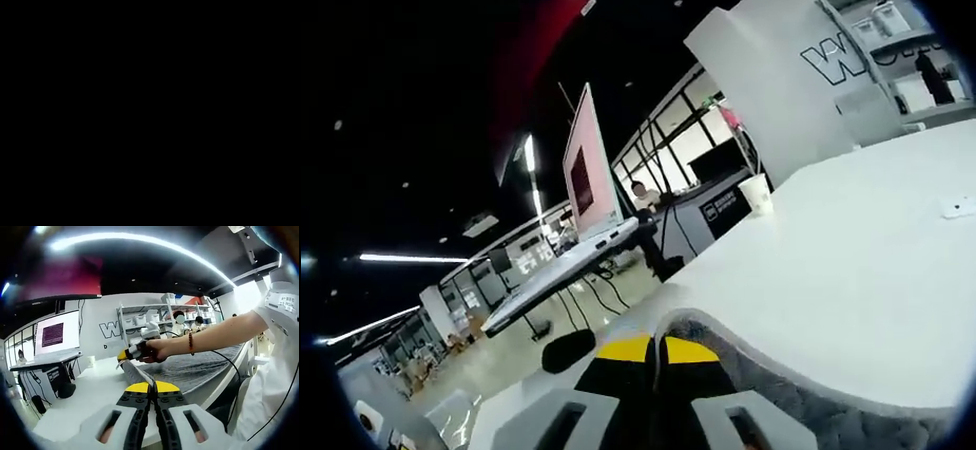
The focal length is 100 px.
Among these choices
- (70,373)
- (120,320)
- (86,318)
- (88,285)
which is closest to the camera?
(88,285)

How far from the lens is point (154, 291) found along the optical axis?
3.502 metres

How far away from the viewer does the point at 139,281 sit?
109.50 inches

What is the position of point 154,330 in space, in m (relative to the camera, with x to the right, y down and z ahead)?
(0.013, -0.026, 0.363)

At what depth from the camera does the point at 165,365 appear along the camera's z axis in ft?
1.269

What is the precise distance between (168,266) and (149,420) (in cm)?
322.6

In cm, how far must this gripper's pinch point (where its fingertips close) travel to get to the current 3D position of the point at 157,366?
27.1

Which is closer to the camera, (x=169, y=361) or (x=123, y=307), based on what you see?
(x=169, y=361)

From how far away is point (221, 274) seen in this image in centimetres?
233.6

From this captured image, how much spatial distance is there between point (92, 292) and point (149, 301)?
10.557 ft

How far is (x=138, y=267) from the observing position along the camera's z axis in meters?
2.195

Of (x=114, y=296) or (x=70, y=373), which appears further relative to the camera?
(x=114, y=296)

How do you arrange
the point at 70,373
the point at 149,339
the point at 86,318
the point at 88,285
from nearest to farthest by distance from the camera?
the point at 149,339, the point at 88,285, the point at 70,373, the point at 86,318

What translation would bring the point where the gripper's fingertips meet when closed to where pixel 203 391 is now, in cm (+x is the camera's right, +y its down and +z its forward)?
(10.1, 5.2, 2.1)

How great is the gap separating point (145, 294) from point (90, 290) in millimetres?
3290

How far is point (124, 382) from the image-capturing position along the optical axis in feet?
0.945

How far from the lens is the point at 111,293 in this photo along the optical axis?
9.441 ft

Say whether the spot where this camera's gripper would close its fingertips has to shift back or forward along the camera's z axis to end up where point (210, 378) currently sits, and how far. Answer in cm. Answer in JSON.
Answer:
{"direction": "forward", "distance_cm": 5.5}

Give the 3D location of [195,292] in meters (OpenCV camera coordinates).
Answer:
(2.188, -2.223, 4.193)

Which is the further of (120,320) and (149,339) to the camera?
(120,320)

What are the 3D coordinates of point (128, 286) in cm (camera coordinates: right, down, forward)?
(-71.9, -164.8, 284.7)

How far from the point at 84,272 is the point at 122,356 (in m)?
0.553

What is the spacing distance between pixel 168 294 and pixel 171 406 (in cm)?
337.0

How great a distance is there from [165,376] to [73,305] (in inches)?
122.80

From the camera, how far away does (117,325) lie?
9.490 feet

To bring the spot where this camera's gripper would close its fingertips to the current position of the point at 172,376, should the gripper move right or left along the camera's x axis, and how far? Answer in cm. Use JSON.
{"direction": "right", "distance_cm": 6.2}

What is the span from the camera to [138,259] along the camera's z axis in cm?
192.1
